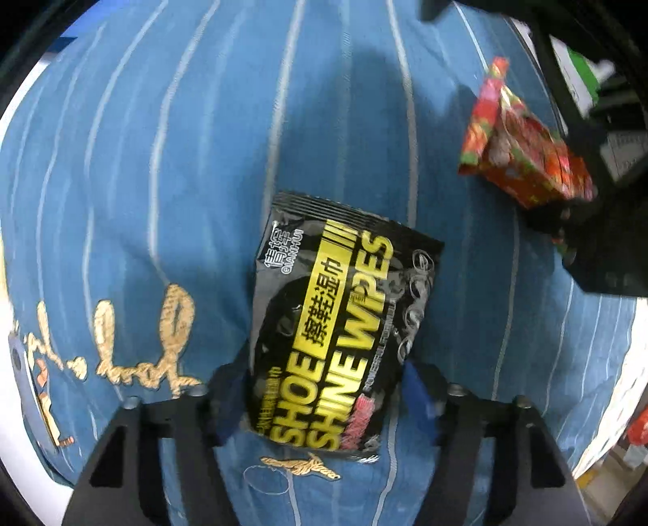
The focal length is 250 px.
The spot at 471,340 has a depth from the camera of 9.6 centimeters.
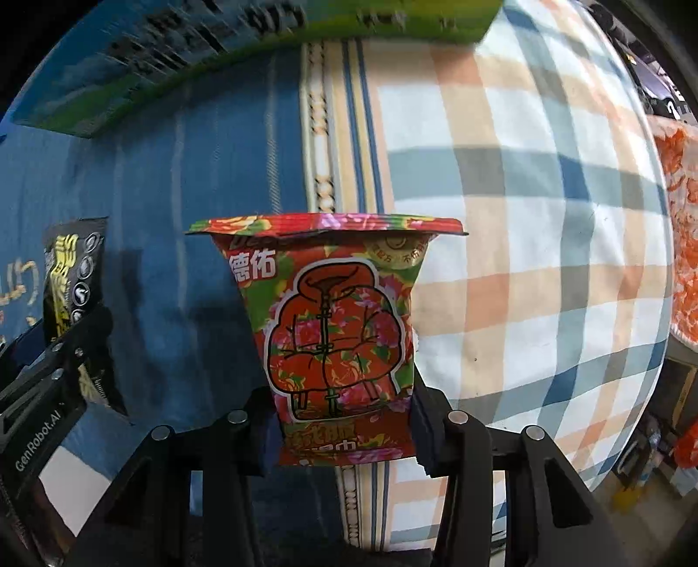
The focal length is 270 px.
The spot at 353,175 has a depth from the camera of 13.5 centimeters.
